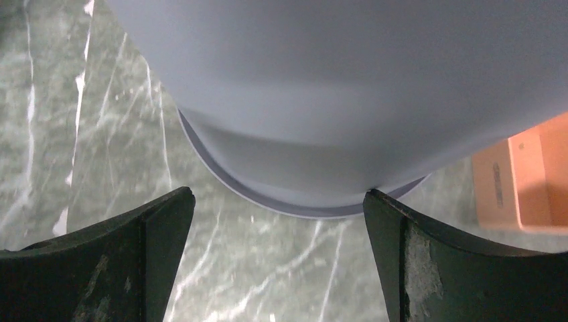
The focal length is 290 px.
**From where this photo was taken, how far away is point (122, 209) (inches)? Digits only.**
9.0

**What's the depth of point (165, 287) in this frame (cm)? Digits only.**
11.7

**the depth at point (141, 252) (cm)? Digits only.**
9.8

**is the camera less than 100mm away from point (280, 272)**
No.

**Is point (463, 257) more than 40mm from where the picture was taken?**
Yes.

